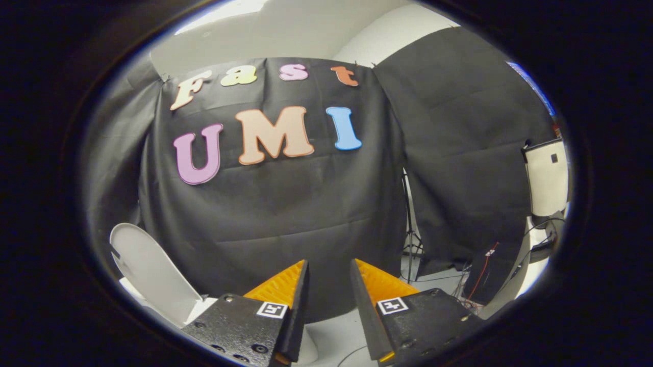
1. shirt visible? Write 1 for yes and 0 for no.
0
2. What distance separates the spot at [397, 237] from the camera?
Close to 40.8 inches.
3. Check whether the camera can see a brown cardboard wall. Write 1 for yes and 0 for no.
0
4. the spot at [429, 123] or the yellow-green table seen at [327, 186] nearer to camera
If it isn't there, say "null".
null
